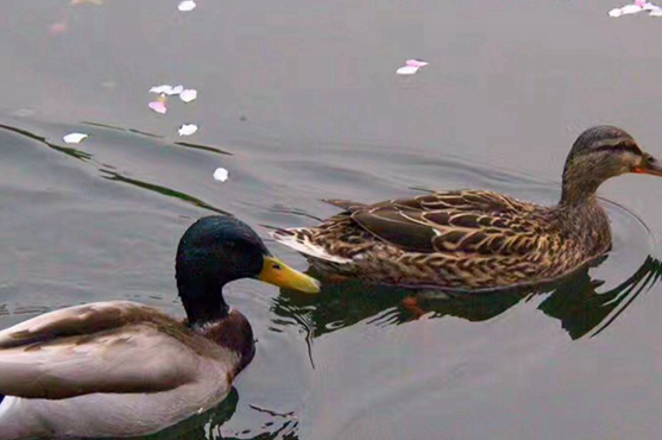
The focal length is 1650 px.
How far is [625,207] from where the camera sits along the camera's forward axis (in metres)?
9.90

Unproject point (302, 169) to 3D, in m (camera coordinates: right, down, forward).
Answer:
(-0.17, -0.30, 9.89)

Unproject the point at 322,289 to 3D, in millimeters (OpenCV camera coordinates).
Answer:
(-46, 382, 9074)

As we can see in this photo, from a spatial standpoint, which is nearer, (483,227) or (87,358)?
(87,358)

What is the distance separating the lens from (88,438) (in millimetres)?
7686

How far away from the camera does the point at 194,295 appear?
26.9ft

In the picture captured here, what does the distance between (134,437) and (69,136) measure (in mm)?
2740

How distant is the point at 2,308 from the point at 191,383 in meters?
1.32

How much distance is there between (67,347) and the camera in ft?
24.9

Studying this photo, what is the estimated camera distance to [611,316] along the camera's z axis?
9.00 metres

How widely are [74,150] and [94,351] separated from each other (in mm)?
2546

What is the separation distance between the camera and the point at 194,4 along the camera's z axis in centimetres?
1119

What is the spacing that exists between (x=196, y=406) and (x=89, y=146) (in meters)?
2.53

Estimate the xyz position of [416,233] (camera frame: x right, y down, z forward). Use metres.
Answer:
(0.46, 0.07, 8.96)

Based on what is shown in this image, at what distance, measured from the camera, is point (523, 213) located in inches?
364

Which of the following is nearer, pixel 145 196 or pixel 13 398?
pixel 13 398

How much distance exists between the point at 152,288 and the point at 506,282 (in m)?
1.95

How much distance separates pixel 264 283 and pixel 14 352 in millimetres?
1899

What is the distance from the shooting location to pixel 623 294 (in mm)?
9200

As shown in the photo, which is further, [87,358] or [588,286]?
[588,286]

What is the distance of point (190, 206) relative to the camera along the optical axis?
378 inches
